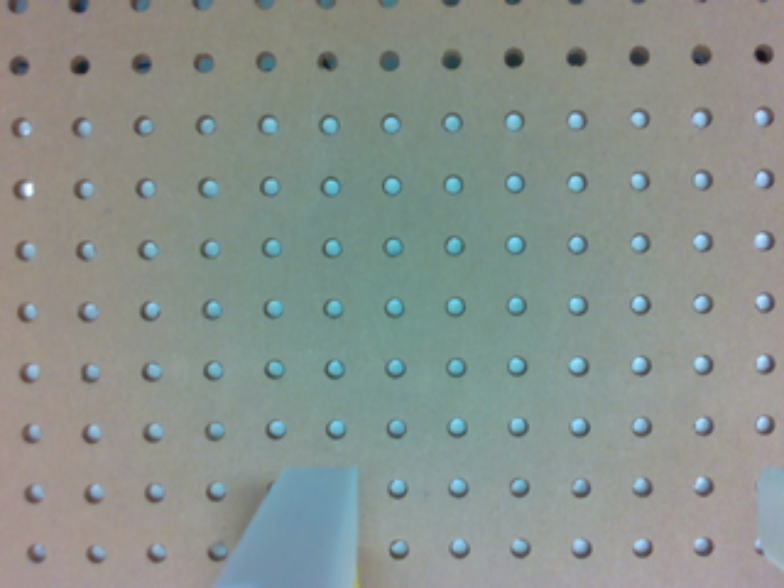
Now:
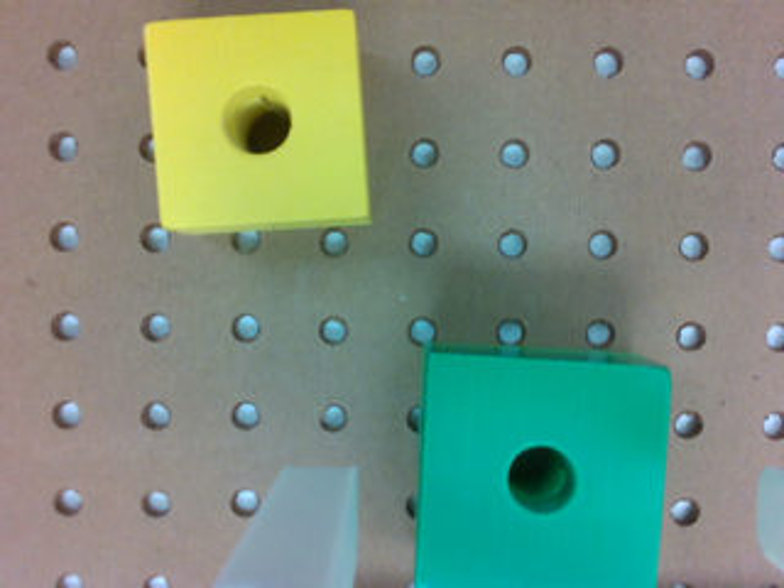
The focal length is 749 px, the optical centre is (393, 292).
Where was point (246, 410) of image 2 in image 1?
out of view
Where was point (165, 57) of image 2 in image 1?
out of view
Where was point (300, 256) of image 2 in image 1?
out of view
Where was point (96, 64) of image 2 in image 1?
[180, 559]
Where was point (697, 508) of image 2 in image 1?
out of view
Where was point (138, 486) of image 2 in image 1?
out of view
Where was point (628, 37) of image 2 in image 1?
[533, 532]
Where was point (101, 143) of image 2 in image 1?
out of view
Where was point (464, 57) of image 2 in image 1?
[424, 547]
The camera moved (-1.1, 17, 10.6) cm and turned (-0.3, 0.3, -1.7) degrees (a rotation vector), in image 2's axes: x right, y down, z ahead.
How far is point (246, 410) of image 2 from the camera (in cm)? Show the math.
Same point in image 1: out of view, so can't triangulate
Depth by eye ≈ 21.5 cm
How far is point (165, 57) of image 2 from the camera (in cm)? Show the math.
Same point in image 1: out of view, so can't triangulate
Depth by eye ≈ 17.9 cm
